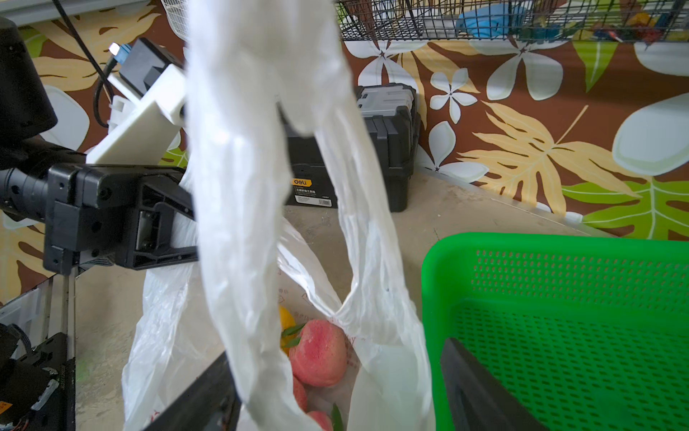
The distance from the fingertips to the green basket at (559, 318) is 0.36 meters.
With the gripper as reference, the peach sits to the left.
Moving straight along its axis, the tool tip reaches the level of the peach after 0.12 meters.
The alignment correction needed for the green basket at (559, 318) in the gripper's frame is 0.28 meters to the right and 0.16 meters down.
